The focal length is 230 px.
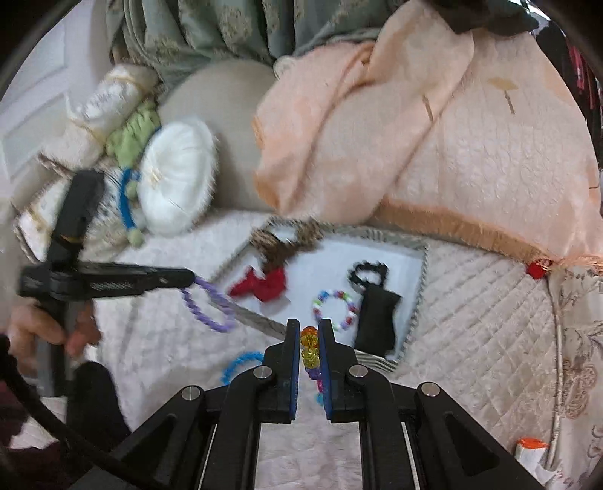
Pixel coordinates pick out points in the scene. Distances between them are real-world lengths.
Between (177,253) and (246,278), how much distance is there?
287mm

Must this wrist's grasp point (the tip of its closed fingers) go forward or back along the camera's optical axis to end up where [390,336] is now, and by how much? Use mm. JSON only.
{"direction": "forward", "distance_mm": 131}

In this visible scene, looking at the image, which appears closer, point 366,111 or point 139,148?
point 366,111

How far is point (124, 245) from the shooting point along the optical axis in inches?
25.92

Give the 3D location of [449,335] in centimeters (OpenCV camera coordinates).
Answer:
(20.3, 9.4, 26.6)

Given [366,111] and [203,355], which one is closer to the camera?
[203,355]

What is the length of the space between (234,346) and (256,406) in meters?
0.279

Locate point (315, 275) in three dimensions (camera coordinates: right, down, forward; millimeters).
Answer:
(21, 14, 398)

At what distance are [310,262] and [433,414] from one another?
376mm

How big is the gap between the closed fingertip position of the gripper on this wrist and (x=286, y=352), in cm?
3.6

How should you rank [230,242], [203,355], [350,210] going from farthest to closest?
[230,242] > [350,210] > [203,355]

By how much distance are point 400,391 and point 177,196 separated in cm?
67.3

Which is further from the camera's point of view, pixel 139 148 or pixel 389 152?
pixel 139 148

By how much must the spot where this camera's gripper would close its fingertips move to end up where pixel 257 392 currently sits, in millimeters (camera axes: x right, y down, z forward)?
(-17, 6, -59)

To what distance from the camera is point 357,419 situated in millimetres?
66

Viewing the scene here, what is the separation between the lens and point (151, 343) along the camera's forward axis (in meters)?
0.335

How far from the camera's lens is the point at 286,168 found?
18.95 inches

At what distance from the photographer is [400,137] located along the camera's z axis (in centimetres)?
33.0

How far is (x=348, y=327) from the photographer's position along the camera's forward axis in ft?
1.022

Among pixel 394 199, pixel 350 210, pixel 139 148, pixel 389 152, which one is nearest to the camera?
pixel 389 152

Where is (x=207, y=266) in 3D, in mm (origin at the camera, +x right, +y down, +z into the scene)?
(-211, -3, 486)

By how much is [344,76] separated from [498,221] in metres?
0.427

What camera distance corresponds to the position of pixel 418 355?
259 mm

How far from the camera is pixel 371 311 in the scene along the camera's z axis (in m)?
0.288

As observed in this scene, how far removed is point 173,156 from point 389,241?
61.0cm

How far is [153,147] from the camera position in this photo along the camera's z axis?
56.9 centimetres

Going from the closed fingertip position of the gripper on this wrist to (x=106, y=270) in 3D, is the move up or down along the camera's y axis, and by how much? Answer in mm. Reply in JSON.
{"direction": "up", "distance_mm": 35}
